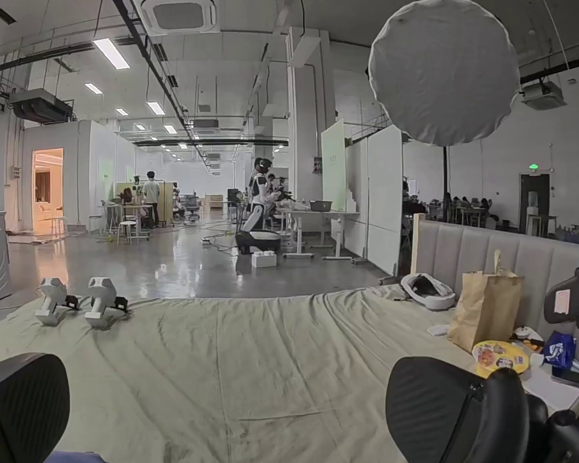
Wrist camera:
<question>Need the farther of the surface at (x=393, y=114) and the surface at (x=79, y=210) from the camera.</question>
<answer>The surface at (x=79, y=210).</answer>
<question>Need the farther of the surface at (x=283, y=30) and the surface at (x=118, y=266) from the camera.</question>
<answer>The surface at (x=283, y=30).</answer>
<question>Need the farther of the surface at (x=436, y=311) and the surface at (x=280, y=78) from the camera.</question>
<answer>The surface at (x=280, y=78).</answer>
<question>Looking at this photo, what's the depth of the surface at (x=391, y=251)?</question>
<answer>11 ft.</answer>
<question>How far is the surface at (x=118, y=266) away from the surface at (x=280, y=78)?</question>
<answer>20 ft.</answer>
<question>I want to know how far the surface at (x=393, y=114) is from the surface at (x=436, y=311).</question>
<answer>3 ft.</answer>
